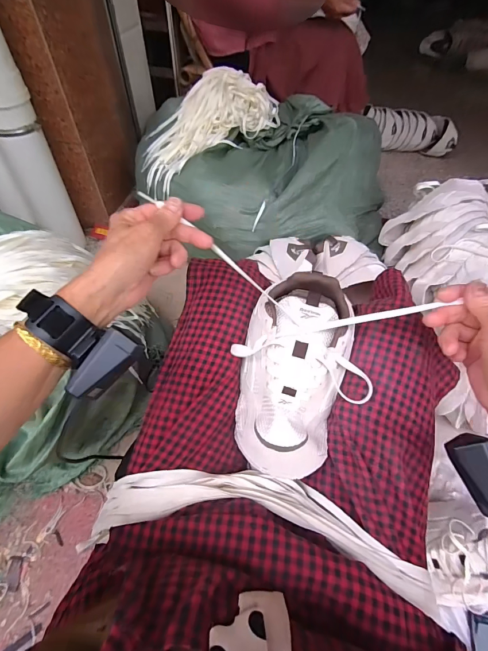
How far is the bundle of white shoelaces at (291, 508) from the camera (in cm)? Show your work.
Endpoints: (102, 505), (431, 580)
Actual span ≈ 34.2 cm
Apparent span = √((431 − 102)² + (580 − 505)²) = 337 px
Focal length ≈ 330 px
Depth = focal length × actual span / apparent span = 330 × 34.2 / 337 = 33.5 cm
